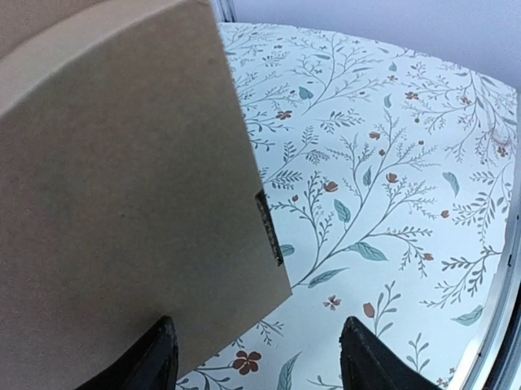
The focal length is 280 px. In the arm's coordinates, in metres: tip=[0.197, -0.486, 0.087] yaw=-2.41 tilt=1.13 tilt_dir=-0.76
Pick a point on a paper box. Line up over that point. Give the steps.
Paper box: at (133, 225)
Spot straight below the gripper: (281, 355)
Offset right in the picture ≈ -0.023 m
Offset up in the picture ≈ 0.016 m
Picture right, in the arm's axes = (cos(yaw), sin(yaw)) = (cos(-2.41), sin(-2.41)) = (-0.744, -0.668)
Picture up, in the arm's axes = (-sin(yaw), cos(yaw)) = (0.668, -0.744)
Move = offset right × picture right + offset up × picture up = -0.023 × (-0.744, -0.668) + 0.016 × (0.668, -0.744) = (0.028, 0.003) m
New position = tip + move = (0.197, -0.486) + (0.028, 0.003) = (0.225, -0.483) m
Distance to move = √(0.028² + 0.003²) = 0.028 m
Lined up before the move (within 0.02 m)? 0.028 ≥ 0.02, so no
